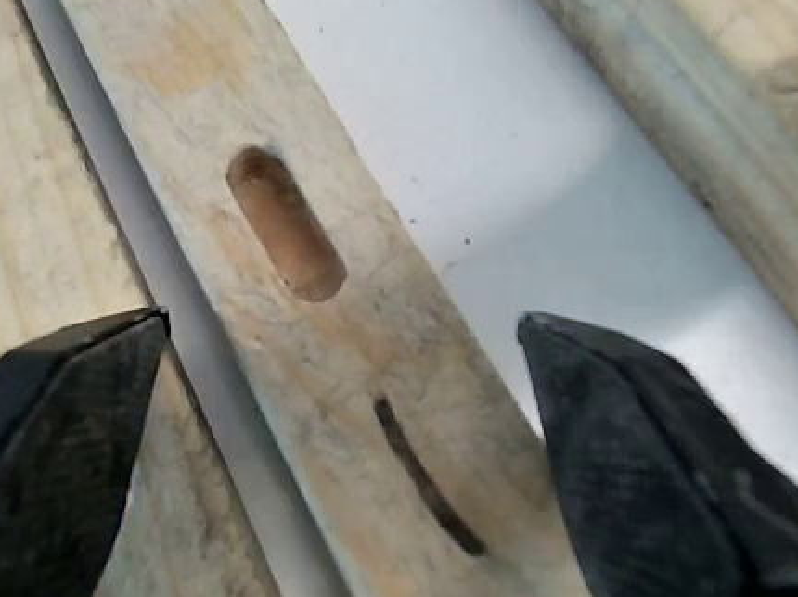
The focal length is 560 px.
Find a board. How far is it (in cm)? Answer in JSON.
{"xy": [414, 457], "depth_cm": 9.0}
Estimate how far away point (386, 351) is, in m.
0.096
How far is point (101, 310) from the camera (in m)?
0.105
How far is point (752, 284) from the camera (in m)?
0.113
